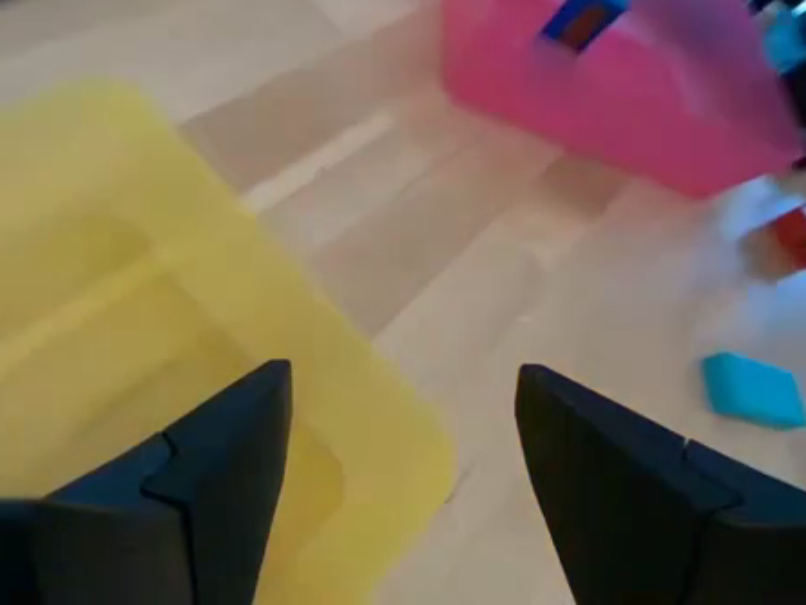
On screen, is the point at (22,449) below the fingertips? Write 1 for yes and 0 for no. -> 1
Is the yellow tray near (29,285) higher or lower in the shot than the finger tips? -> higher
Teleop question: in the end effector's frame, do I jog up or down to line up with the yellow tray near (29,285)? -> down
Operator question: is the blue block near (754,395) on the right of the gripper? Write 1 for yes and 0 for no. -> 1
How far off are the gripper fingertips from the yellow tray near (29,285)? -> approx. 7in
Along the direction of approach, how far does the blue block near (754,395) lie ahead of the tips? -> approx. 8in
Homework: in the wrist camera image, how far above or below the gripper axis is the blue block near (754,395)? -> down by 5in
